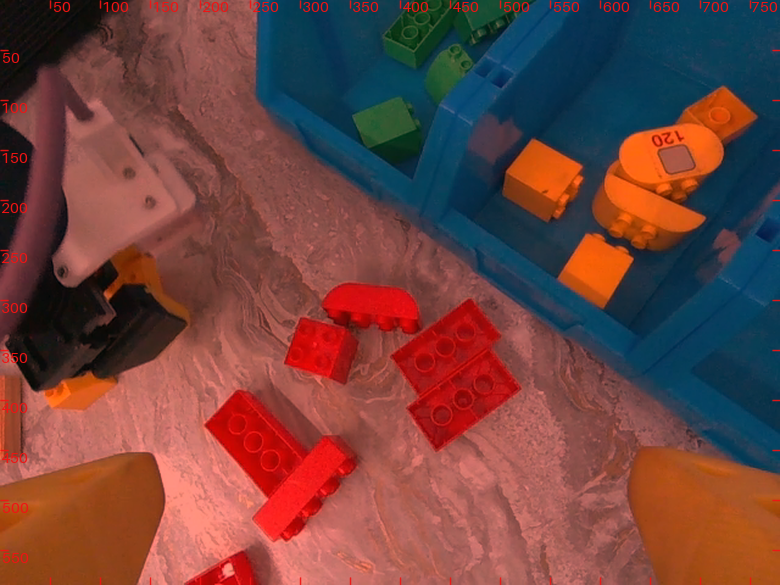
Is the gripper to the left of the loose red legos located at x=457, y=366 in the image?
yes
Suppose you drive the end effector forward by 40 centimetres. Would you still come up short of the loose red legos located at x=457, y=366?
no
